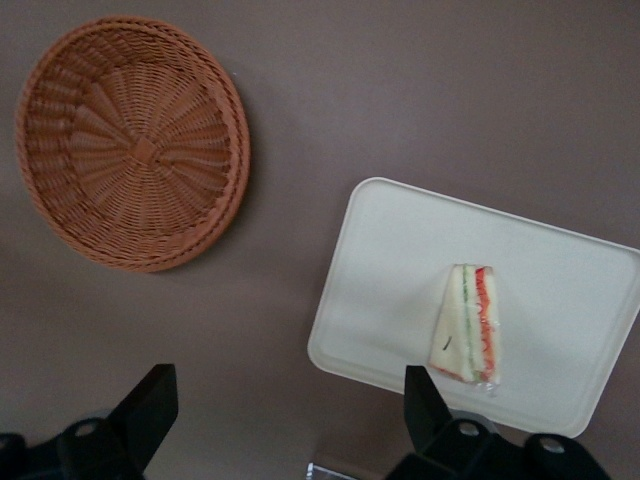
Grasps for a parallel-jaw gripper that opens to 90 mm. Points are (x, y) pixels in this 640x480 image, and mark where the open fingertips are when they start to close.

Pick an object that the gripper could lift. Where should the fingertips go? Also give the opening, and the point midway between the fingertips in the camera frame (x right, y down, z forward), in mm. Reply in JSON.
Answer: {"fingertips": [[435, 329], [505, 330]], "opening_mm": 83, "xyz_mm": [181, 104, 474]}

